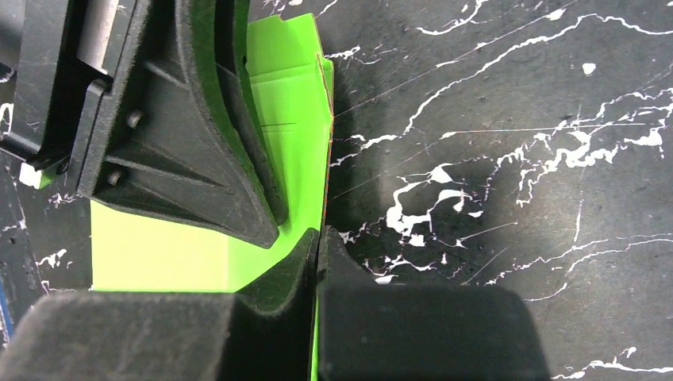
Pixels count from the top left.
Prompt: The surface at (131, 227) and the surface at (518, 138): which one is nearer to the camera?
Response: The surface at (518, 138) sits closer.

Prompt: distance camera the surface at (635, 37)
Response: Approximately 13.5 centimetres.

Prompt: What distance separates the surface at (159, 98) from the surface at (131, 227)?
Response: roughly 11.2 centimetres

